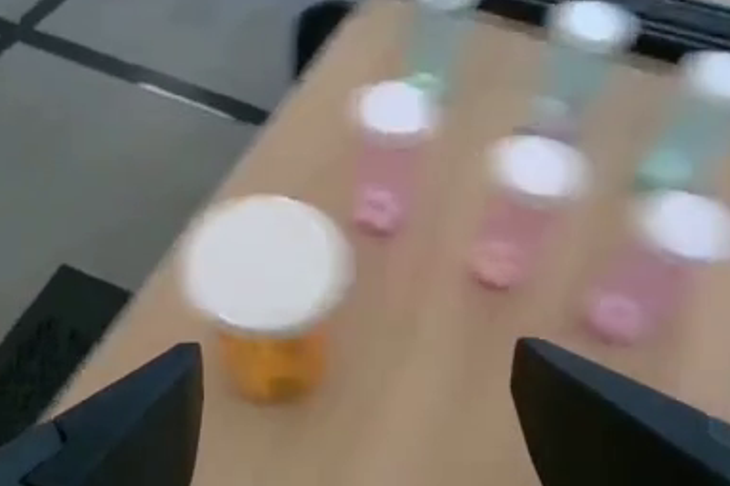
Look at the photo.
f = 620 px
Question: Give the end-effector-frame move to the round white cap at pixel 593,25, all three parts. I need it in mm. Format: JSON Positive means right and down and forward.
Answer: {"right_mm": 103, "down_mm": -60, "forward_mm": 160}

